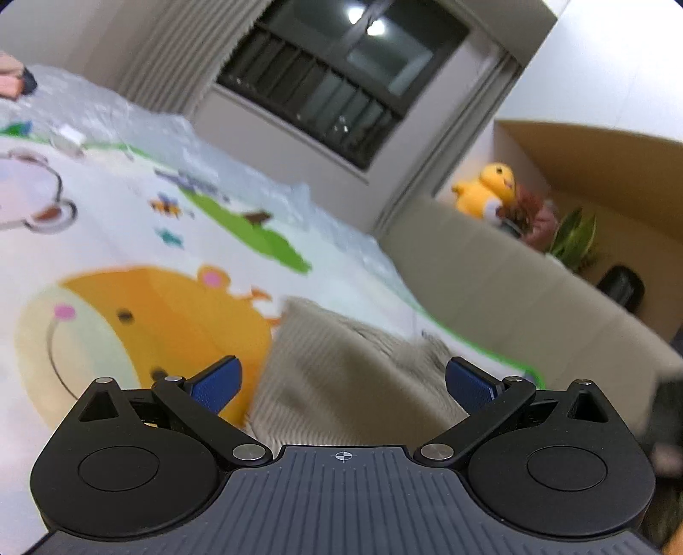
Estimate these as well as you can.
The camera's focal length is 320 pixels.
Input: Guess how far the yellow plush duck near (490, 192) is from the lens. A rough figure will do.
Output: Approx. 1231 mm
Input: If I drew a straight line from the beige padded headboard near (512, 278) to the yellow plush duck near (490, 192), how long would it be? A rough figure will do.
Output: Approx. 662 mm
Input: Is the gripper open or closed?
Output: The gripper is open.
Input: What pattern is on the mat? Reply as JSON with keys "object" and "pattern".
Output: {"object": "mat", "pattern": "cartoon animals"}
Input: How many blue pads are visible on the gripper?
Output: Two pads
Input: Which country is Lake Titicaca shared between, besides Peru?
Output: Bolivia
